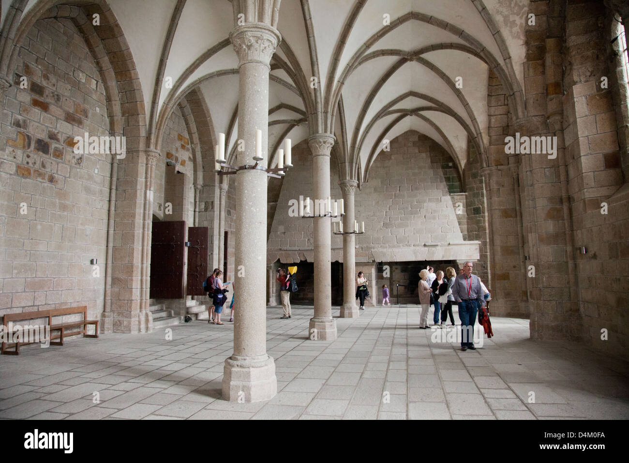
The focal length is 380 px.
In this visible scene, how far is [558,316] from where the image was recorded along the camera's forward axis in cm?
659

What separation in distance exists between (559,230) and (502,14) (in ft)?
13.7

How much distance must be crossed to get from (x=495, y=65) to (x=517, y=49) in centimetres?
51

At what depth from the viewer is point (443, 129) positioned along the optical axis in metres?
13.9

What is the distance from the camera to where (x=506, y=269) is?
10391 millimetres

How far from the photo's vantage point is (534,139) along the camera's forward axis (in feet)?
23.2

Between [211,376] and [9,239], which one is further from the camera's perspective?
[9,239]

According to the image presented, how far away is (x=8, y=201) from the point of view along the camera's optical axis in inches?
236

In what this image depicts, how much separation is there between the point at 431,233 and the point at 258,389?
11.4m

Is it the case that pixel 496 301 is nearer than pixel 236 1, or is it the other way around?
pixel 236 1

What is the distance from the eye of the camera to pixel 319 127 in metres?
7.61

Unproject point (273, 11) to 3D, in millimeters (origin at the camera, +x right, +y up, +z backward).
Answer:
(-454, 2441, -4246)

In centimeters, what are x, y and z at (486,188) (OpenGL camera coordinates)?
(498, 124, -1111)

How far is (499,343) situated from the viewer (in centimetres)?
646

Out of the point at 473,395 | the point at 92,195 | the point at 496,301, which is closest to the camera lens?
the point at 473,395

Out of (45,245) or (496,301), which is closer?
(45,245)

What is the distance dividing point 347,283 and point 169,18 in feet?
24.3

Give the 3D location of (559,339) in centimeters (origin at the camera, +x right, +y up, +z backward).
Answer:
(418, -185, -653)

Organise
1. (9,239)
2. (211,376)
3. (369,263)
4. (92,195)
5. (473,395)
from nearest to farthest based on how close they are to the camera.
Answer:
1. (473,395)
2. (211,376)
3. (9,239)
4. (92,195)
5. (369,263)

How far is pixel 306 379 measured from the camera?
4266 millimetres

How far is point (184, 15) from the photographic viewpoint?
7.88 metres

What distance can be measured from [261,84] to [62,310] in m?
5.42
